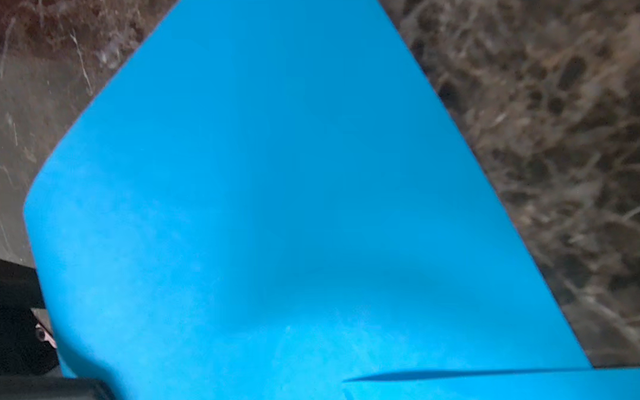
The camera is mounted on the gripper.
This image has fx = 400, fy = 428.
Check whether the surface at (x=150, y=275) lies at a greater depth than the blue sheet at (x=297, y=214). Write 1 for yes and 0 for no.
1
